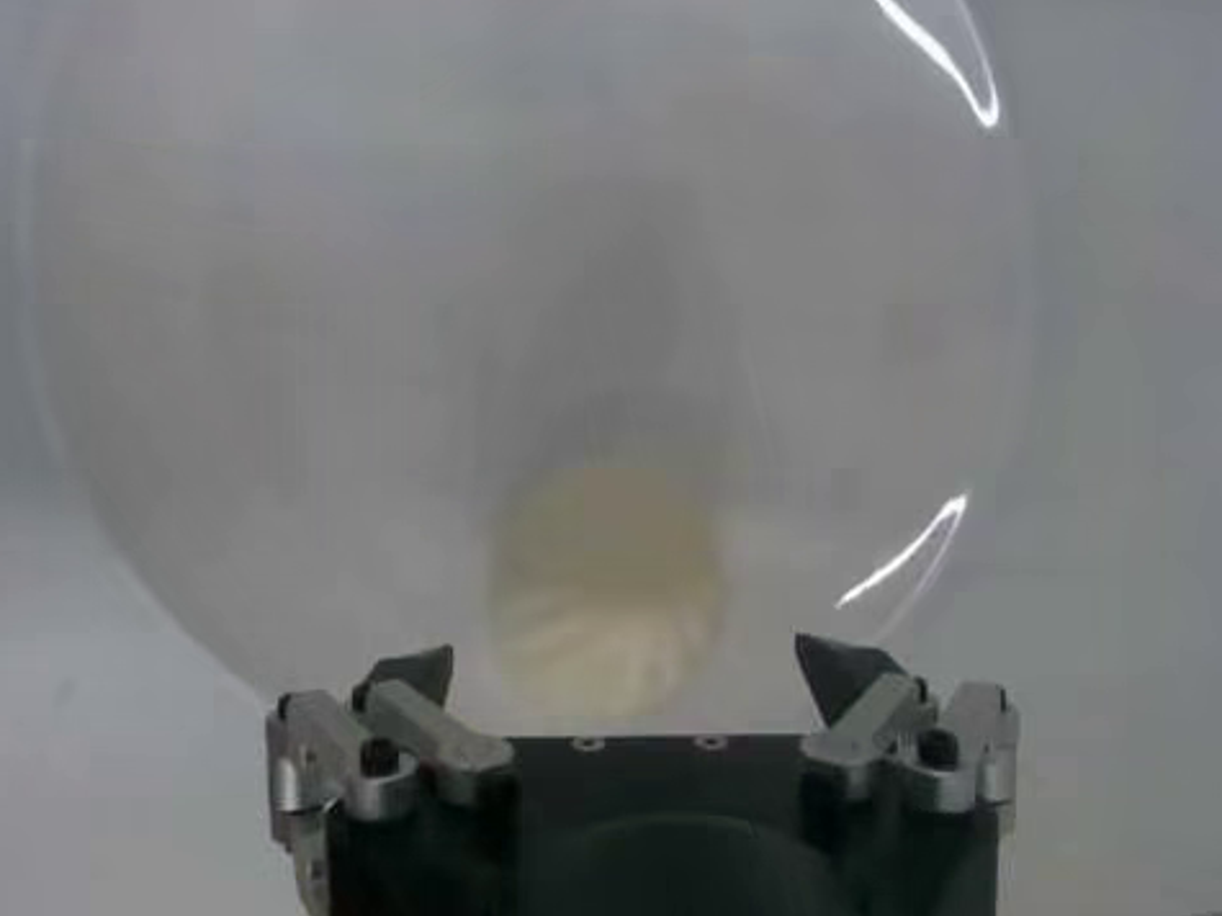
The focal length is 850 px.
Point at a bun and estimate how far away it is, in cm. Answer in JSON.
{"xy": [605, 593], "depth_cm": 28.8}
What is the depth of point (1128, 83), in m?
0.321
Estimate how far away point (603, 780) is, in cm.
15.4
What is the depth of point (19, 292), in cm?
24.2
